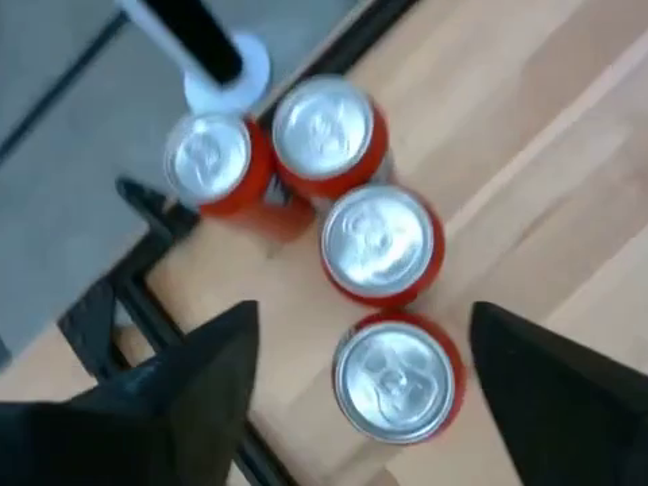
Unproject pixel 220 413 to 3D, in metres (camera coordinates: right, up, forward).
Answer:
(-0.019, -0.031, 0.078)

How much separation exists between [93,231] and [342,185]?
142.5 cm

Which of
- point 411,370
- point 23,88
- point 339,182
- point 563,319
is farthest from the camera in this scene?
point 23,88

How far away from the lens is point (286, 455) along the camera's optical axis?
0.330m

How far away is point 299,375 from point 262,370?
3.0 centimetres

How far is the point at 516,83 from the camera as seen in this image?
334mm

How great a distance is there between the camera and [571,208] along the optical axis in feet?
1.023

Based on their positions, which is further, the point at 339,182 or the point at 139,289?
the point at 139,289

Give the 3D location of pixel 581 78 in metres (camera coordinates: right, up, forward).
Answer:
(0.189, 0.120, 0.324)

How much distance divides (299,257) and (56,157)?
153.2 cm

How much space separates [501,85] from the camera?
0.337 meters

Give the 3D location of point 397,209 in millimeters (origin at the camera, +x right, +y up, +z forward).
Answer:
(36, 16, 217)

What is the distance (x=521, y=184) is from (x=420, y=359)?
18.3cm

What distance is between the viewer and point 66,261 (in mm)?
1440

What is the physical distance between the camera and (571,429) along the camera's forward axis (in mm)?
68

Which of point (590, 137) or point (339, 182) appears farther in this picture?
point (590, 137)

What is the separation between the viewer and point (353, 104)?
23.2 centimetres

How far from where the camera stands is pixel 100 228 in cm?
142.6

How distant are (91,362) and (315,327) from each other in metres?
0.188

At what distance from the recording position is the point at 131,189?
1.172 ft

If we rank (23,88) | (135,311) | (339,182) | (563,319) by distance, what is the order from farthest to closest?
1. (23,88)
2. (135,311)
3. (563,319)
4. (339,182)

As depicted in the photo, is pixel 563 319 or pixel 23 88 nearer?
pixel 563 319

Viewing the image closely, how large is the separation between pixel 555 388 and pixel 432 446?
0.267m
